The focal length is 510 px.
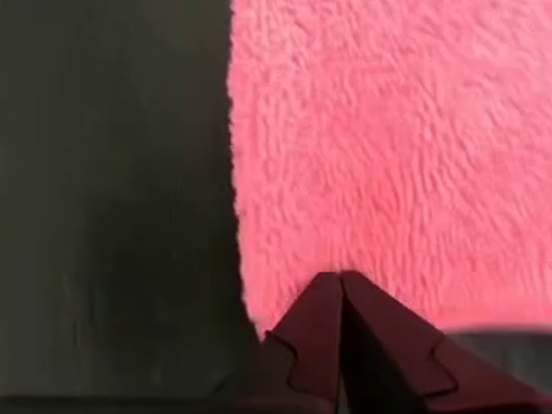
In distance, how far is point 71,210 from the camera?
118 millimetres

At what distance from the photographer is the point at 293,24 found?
0.109 meters

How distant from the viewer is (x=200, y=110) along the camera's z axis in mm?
113

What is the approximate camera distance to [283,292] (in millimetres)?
114

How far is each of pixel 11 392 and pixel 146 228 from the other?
54 millimetres

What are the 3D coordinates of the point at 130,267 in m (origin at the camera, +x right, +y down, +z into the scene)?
(-0.034, 0.014, 0.119)

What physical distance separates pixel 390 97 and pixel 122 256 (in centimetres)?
7.1

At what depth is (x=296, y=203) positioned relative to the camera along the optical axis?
0.369 ft

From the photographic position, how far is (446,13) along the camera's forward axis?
10.8cm

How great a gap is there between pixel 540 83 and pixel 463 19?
2.2 cm

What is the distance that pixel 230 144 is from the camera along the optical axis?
0.114m

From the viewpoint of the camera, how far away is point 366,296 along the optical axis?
0.089 m

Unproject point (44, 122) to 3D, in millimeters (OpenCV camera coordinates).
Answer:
(-53, -19, 116)

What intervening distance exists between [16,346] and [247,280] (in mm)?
59

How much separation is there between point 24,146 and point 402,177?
86mm

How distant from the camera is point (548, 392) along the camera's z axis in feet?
0.390

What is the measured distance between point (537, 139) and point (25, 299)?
0.124 m

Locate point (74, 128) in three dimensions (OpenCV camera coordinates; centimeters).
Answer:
(-4.6, -1.8, 11.5)
